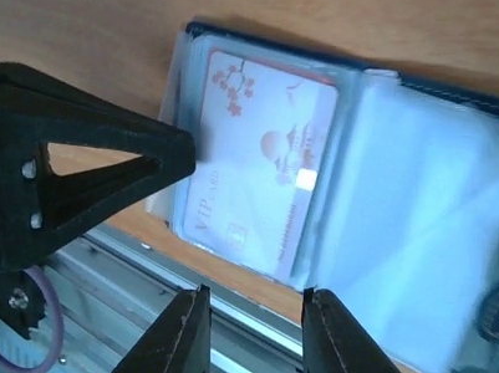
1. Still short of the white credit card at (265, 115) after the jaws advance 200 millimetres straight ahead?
No
